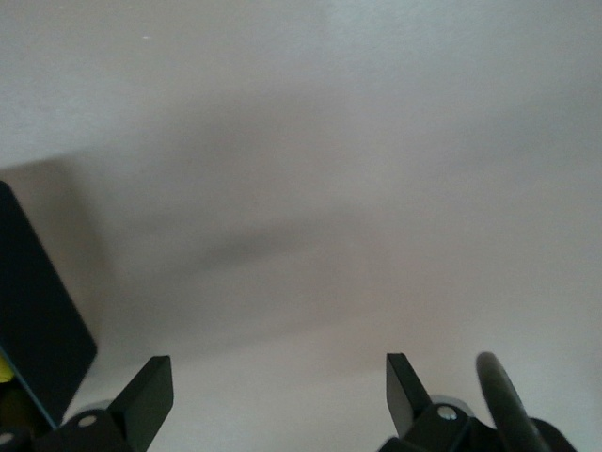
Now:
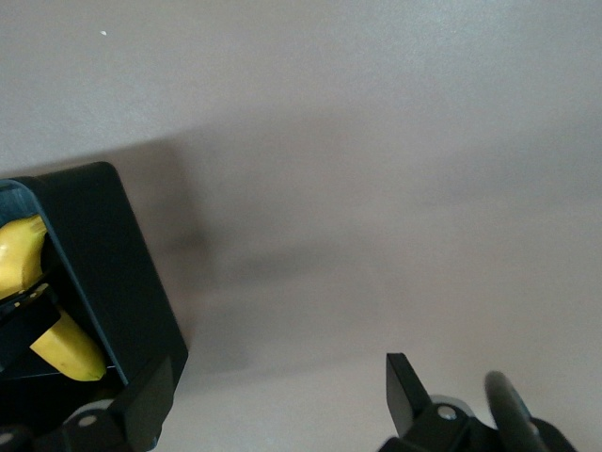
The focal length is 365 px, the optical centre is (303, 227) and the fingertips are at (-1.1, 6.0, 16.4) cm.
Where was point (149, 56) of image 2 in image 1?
[31, 85]
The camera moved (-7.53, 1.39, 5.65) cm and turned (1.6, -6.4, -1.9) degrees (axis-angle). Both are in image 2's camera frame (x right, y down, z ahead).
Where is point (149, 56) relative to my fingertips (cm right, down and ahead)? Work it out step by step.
Match in image 1: (31, 85)
Lens distortion: small
With the camera's turn undone = (31, 85) rotated by (-1.6, 6.4, 1.9) degrees = (96, 99)
Disparity in x = 96 − 149 = -53 px
Pixels from centre = 96 − 303 = -207 px
Depth = (focal length × move right − pixels from centre × move ahead) ÷ disparity = (365 × (-7.53) − (-207) × 5.65) ÷ (-53) = (-2748.45 − (-1169.55)) ÷ (-53) = -1578.9 ÷ (-53) = 29.8 cm
Right of the camera ≈ -12.7 cm
Down from the camera ≈ -14.1 cm
From the fingertips = (right, down, depth) − fingertips = (-12.7, -14.1, 29.8) − (-1.1, 6.0, 16.4) = (-11.6, -20.1, 13.4) cm
Would closing now pinch that exact spot? no
